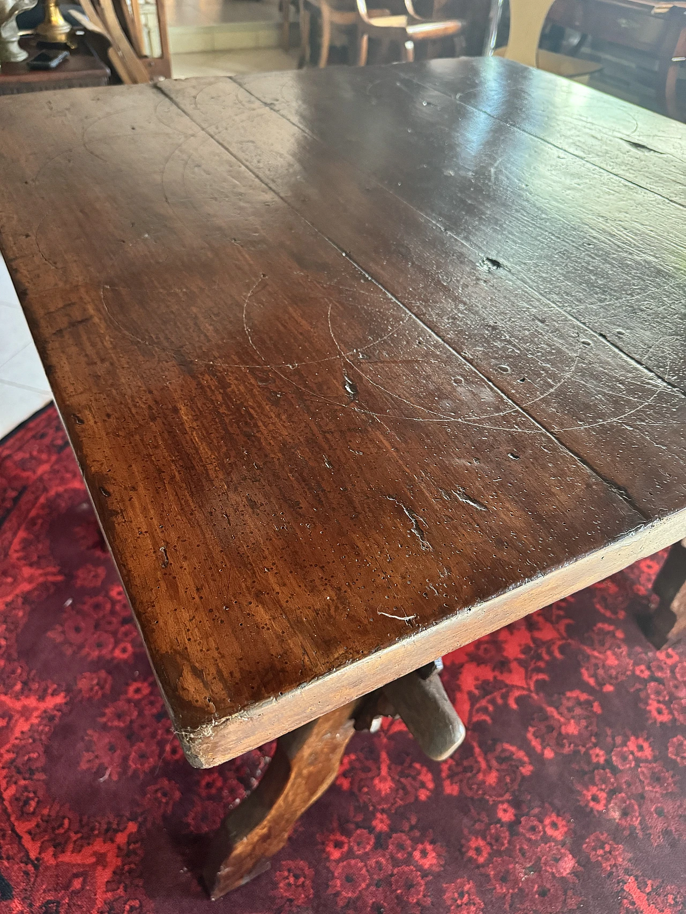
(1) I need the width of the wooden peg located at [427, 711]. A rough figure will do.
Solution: 0.06 metres
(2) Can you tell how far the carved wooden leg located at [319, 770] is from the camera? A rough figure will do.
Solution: 0.97 metres
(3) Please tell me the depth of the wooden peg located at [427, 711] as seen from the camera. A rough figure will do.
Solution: 0.98 metres
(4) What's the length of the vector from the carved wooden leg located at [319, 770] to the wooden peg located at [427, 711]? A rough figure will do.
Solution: 0.14 metres
